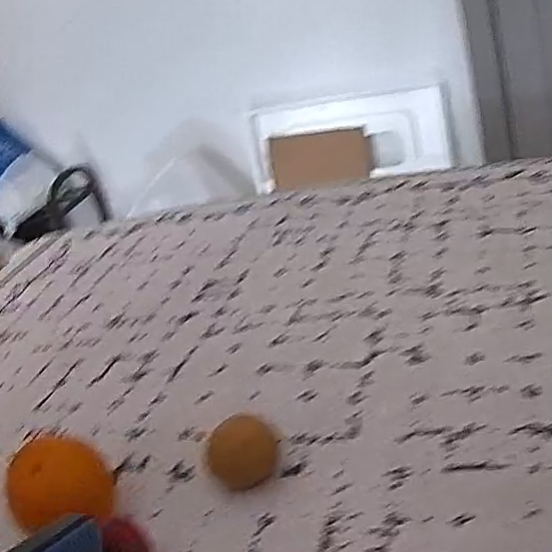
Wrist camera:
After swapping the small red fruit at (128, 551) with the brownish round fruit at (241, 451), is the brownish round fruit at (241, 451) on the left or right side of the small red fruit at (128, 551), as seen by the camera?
left
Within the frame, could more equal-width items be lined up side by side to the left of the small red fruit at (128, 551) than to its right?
no
